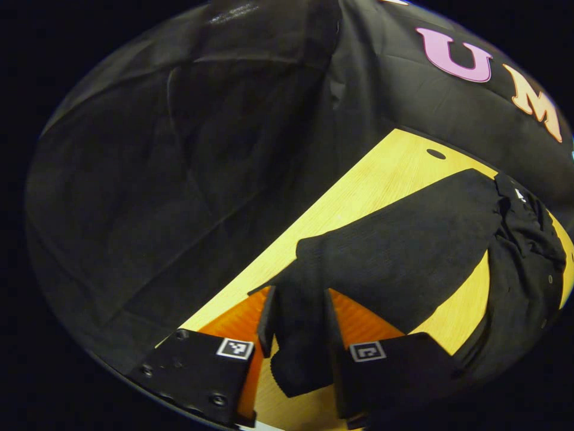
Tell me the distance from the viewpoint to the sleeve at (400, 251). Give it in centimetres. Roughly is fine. 15 cm.
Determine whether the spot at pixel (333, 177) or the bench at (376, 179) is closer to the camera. The bench at (376, 179).
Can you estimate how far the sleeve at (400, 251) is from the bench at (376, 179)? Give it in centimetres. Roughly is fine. 14 cm.
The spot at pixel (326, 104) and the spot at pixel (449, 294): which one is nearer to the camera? The spot at pixel (449, 294).
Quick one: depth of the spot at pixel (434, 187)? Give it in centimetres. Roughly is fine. 22 cm.
